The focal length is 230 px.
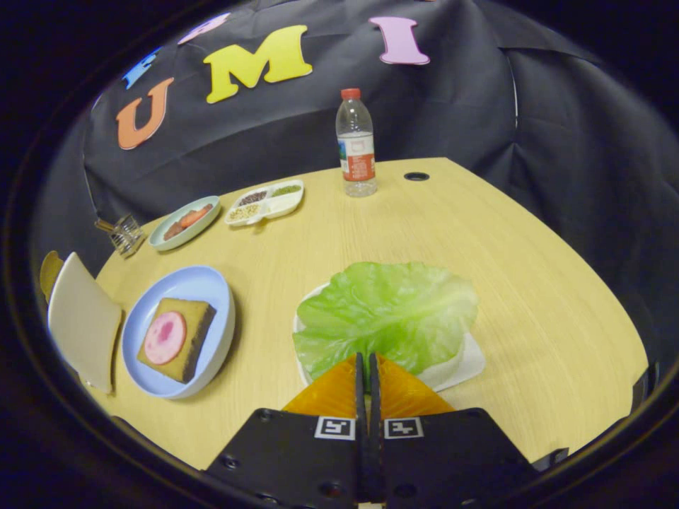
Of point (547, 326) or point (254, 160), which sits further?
point (254, 160)

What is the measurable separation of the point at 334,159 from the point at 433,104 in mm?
401

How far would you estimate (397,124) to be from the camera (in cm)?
60.2

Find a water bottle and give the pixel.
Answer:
(356, 145)

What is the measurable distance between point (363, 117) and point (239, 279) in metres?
0.339

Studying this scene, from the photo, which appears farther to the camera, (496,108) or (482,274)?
(496,108)

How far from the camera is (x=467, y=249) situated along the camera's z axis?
0.821 feet

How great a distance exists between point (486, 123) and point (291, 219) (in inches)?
29.74

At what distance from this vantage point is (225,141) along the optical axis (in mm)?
575

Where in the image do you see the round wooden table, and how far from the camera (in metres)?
(538, 297), 0.167 metres

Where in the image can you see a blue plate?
(213, 346)

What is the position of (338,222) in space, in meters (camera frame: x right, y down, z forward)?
(-0.002, -0.057, 0.353)

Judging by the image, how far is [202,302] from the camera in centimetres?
22.3

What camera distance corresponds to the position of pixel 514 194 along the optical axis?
66.0cm

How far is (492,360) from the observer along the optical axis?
5.24 inches

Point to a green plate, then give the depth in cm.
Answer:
[184,223], 44.3 cm

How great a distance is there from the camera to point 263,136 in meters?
0.589

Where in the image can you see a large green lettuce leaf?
(386, 314)

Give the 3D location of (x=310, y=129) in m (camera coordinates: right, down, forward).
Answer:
(-0.104, -0.436, 0.594)

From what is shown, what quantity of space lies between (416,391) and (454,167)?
56.1 cm

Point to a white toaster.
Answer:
[84,322]

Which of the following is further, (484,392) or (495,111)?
(495,111)

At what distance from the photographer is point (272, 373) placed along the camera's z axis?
167mm
